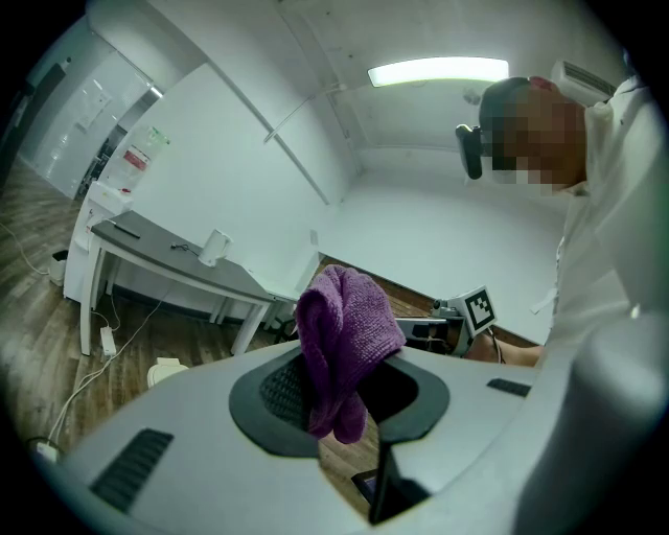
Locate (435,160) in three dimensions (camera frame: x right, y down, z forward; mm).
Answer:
(1398, -1431, 1757)

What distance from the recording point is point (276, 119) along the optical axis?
4.279ft

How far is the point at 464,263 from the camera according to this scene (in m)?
1.41

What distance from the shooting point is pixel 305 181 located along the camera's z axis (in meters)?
1.93

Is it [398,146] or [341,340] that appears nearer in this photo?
[341,340]

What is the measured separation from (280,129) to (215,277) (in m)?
1.66

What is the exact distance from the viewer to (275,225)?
1820 mm

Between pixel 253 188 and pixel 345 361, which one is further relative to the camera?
pixel 253 188

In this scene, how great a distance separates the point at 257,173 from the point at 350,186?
1.65 m

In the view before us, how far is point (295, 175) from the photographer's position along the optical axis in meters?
1.78

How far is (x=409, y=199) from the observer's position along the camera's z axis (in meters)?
2.00

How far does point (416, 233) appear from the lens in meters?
1.78

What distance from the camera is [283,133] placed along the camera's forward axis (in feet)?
4.71

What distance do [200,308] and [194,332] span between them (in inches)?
12.42

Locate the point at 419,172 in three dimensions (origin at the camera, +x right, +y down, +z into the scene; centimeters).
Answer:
(131.5, -140.0, 209.2)

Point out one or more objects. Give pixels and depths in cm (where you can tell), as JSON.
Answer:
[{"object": "trash bin", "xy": [168, 369]}, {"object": "cloth", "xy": [342, 344], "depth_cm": 8.3}]

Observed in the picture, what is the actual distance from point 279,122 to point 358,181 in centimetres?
161.5

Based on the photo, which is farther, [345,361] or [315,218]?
[315,218]
